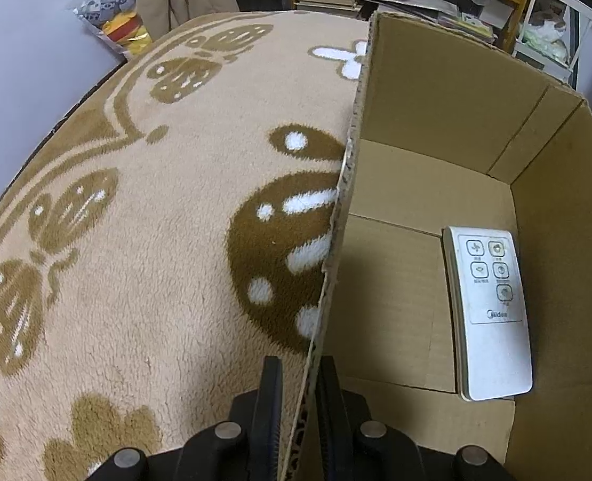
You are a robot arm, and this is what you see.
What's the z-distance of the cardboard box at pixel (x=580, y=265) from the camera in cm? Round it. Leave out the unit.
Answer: 13
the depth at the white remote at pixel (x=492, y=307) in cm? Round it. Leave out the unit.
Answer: 16
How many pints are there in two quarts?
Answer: There are four pints in two quarts.
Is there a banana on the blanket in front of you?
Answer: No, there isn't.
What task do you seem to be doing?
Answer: I seem to be either putting a remote control into a cardboard box or taking it out.
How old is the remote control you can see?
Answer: Can't tell from the photo.
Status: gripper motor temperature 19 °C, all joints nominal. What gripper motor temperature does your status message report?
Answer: The status message reports a gripper motor temperature of 19 °C.
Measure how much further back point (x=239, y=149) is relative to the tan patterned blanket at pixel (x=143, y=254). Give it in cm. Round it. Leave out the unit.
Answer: 4
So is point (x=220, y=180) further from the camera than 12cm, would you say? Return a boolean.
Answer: true
